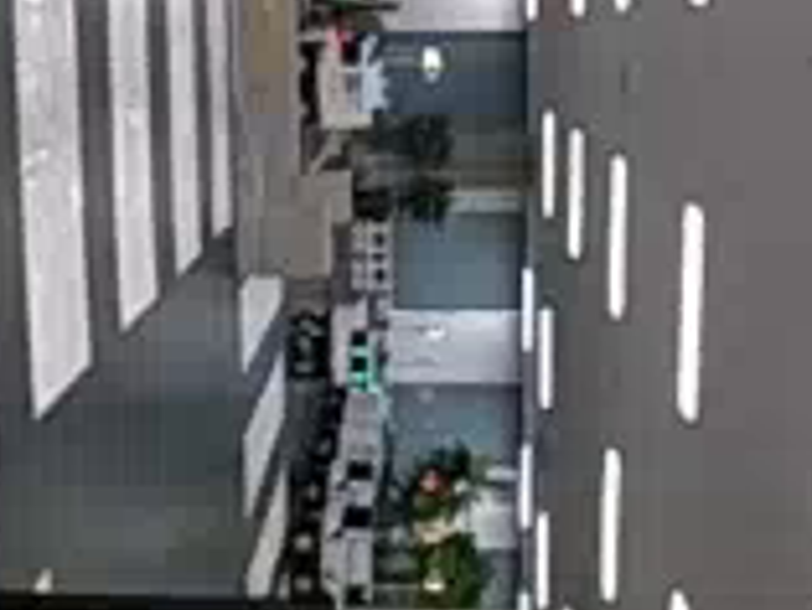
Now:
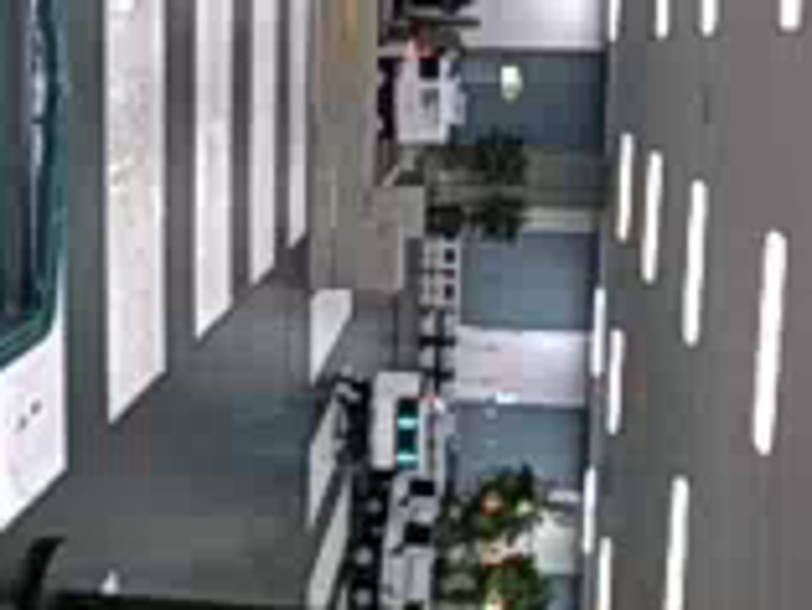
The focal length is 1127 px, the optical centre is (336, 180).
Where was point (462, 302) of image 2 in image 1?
[394, 285]
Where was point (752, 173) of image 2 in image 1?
[669, 145]
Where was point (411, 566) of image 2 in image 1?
[351, 549]
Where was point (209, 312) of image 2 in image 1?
[135, 303]
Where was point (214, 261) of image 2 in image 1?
[138, 250]
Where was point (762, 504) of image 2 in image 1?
[691, 472]
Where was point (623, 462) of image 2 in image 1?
[556, 437]
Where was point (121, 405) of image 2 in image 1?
[47, 400]
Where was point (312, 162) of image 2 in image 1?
[236, 151]
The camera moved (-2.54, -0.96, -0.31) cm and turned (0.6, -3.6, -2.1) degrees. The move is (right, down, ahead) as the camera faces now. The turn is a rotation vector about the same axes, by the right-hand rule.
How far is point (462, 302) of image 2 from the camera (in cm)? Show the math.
In image 1: (394, 285)
Lens distortion: small
Corrected for the turn = (394, 285) rotated by (-0.6, 3.6, 2.1) degrees = (461, 301)
Disparity in x = 461 - 462 = -1 px, too small to triangulate
Depth by eye ≈ 1429.5 cm
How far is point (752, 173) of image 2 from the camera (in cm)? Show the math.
In image 1: (669, 145)
Lens distortion: small
Corrected for the turn = (669, 145) rotated by (-0.6, 3.6, 2.1) degrees = (748, 170)
Disparity in x = 748 - 752 = -4 px, too small to triangulate
Depth by eye ≈ 688.2 cm
